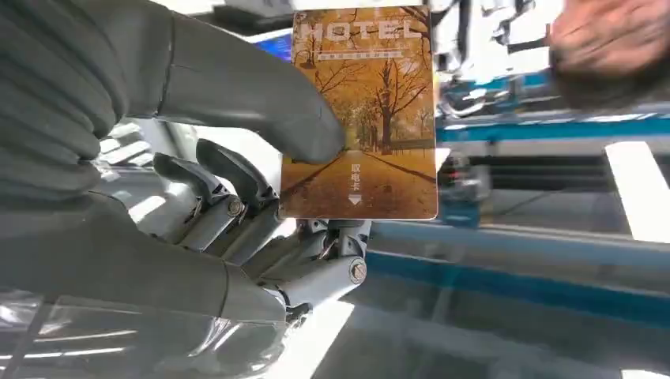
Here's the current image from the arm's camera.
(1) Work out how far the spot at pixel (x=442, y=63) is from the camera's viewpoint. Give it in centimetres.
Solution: ~171.2 cm
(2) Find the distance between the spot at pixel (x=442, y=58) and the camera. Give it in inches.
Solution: ~67.0 in
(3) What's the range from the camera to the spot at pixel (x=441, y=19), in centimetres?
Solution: ~156.2 cm
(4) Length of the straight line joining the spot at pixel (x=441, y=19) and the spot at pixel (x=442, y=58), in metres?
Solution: ~0.197 m
